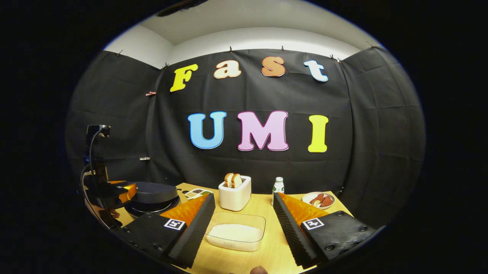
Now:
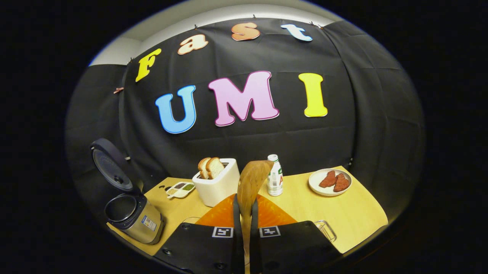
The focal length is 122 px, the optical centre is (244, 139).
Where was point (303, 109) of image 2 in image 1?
[308, 146]
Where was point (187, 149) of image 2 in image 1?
[208, 163]
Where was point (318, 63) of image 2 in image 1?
[328, 105]
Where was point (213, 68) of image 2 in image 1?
[243, 100]
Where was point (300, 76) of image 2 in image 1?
[310, 117]
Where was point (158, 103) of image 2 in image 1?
[190, 119]
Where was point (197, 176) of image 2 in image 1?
[222, 185]
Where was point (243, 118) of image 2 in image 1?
[260, 147]
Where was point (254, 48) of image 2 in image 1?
[278, 87]
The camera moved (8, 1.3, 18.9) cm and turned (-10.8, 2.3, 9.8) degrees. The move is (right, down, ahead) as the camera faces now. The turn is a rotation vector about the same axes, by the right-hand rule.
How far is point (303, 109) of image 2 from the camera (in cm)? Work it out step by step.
In image 1: (308, 146)
Lens distortion: too large to triangulate
Depth by eye ≈ 61.0 cm
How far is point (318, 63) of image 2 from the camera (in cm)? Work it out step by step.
In image 1: (328, 105)
Lens distortion: too large to triangulate
Depth by eye ≈ 53.2 cm
